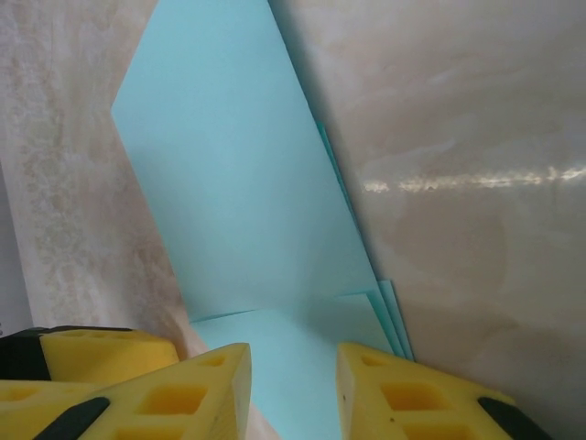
the spot at x=165, y=175 depth	5.9 inches
closest to lens, the spot at x=332, y=395 or the spot at x=476, y=278	The spot at x=476, y=278
farther item, the spot at x=349, y=243 vs the spot at x=505, y=243	The spot at x=349, y=243
the spot at x=207, y=393 z-depth	2.6 inches
